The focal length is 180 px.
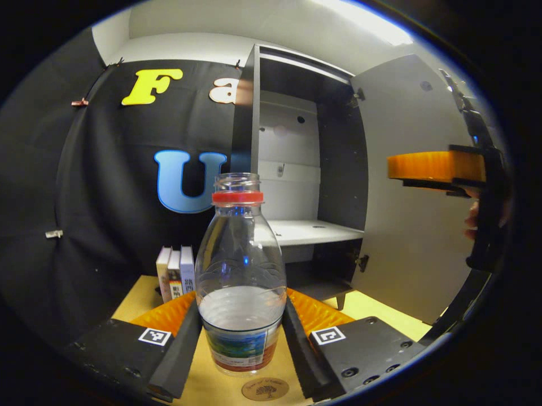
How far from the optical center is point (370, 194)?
0.470m

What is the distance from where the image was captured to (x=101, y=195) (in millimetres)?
509

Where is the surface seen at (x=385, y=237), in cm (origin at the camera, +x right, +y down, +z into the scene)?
(31.2, 10.1, 40.9)

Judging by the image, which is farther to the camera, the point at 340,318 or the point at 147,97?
the point at 147,97

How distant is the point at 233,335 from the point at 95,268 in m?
0.920

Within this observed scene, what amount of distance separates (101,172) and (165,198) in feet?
1.112

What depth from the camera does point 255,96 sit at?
1.056ft

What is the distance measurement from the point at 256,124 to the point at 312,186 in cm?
45.7

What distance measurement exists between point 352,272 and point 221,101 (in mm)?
993

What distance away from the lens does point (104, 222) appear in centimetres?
52.1

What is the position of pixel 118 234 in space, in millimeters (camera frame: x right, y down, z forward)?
(-642, 155, 556)

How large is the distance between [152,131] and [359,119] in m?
0.809

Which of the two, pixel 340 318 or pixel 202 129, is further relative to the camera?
pixel 202 129

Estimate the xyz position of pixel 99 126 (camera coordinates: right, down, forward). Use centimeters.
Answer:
(-75.2, -41.7, 46.1)

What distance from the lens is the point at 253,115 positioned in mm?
322

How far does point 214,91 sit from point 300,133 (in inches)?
19.86

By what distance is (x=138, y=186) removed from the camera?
1.938 feet

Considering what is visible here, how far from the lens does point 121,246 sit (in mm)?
565

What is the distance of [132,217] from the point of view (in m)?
0.585

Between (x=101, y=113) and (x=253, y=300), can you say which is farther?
(x=101, y=113)

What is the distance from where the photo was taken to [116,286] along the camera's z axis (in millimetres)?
537
